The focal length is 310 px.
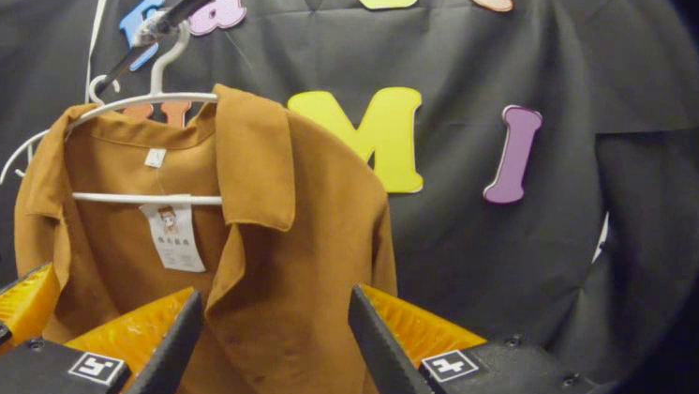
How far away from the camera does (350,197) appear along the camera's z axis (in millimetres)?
222

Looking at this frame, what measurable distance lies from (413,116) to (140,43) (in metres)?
0.611

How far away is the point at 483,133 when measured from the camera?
2.224ft

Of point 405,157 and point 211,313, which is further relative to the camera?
point 405,157

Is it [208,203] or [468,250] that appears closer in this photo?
[208,203]

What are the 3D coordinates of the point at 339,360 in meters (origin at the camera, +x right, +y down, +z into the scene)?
(0.001, 0.161, 0.228)

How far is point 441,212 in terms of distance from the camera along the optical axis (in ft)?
2.375

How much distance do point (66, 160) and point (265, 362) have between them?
291 millimetres

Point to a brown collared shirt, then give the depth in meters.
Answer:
(270, 270), 0.220 meters

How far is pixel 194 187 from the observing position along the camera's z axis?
0.224 metres

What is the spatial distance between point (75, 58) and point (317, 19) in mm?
903

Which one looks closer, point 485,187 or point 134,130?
point 134,130

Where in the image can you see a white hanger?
[180, 97]

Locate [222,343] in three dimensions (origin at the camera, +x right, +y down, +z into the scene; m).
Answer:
(-0.108, 0.160, 0.233)

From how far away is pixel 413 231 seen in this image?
29.04 inches

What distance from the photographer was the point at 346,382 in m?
0.229

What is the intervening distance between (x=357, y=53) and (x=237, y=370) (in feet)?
2.546

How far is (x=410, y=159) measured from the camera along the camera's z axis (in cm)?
70.5

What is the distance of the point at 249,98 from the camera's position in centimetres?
20.0
